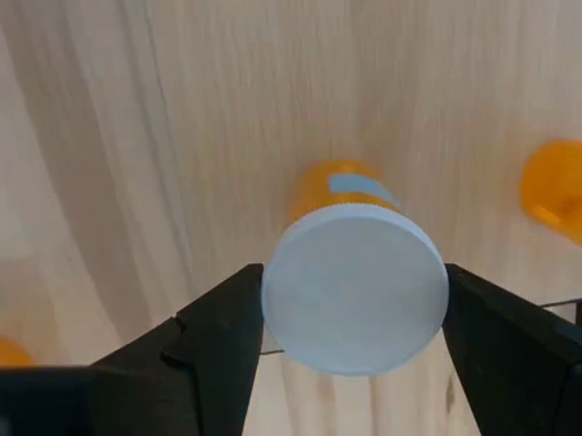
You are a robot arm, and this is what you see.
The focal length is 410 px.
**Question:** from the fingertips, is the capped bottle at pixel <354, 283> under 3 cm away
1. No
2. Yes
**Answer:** 2. Yes

